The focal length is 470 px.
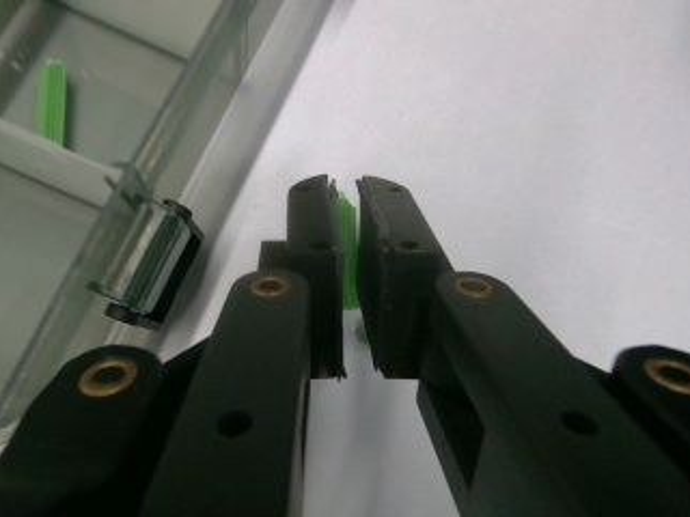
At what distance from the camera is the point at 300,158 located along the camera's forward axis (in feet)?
0.43

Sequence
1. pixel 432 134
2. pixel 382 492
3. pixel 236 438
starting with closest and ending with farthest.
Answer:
1. pixel 236 438
2. pixel 382 492
3. pixel 432 134

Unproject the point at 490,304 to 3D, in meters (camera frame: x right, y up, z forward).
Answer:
(0.022, -0.007, 0.073)

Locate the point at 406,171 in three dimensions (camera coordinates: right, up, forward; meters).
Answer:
(0.018, 0.026, 0.138)

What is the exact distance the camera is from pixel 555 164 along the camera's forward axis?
148 millimetres

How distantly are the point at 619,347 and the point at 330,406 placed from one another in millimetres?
86

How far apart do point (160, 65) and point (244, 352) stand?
10.3 centimetres

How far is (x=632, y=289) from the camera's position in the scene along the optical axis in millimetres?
144

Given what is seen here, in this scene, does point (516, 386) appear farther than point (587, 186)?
No

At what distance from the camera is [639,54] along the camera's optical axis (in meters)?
0.16

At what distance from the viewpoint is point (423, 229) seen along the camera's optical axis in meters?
0.09

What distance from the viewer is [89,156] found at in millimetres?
120

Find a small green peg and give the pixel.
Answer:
(348,244)

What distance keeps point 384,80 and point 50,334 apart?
0.11m

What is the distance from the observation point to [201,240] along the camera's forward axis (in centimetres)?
11.2

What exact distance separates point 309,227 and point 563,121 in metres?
0.11

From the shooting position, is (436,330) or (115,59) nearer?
(436,330)

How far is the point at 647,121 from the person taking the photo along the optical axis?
6.24 inches
